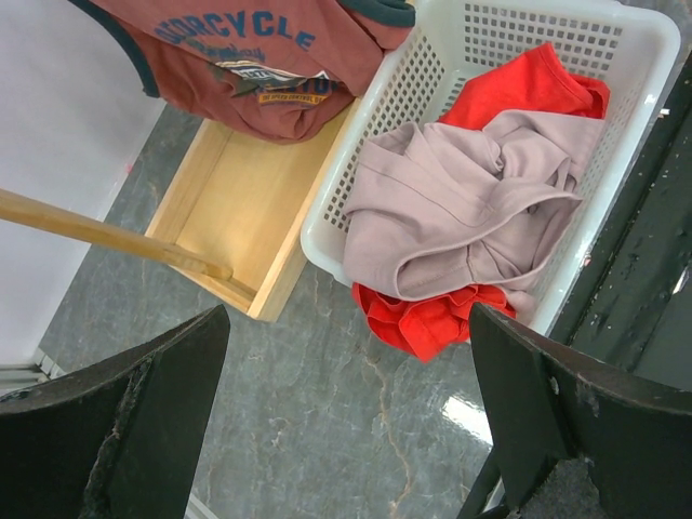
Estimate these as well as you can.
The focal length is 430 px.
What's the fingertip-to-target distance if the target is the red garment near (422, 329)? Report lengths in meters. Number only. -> 0.233
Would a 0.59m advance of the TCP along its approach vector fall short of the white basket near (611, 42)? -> No.
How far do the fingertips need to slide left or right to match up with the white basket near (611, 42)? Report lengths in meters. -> right 0.261
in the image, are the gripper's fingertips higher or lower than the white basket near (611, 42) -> Lower.
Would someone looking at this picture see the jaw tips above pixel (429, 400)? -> Yes.
